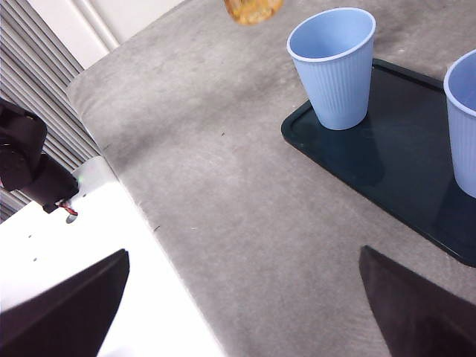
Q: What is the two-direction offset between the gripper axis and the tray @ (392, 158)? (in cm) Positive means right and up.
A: (15.0, -3.3)
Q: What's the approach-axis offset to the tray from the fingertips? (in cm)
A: 22.2
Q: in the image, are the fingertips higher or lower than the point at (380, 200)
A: lower
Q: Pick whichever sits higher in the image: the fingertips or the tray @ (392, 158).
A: the tray @ (392, 158)
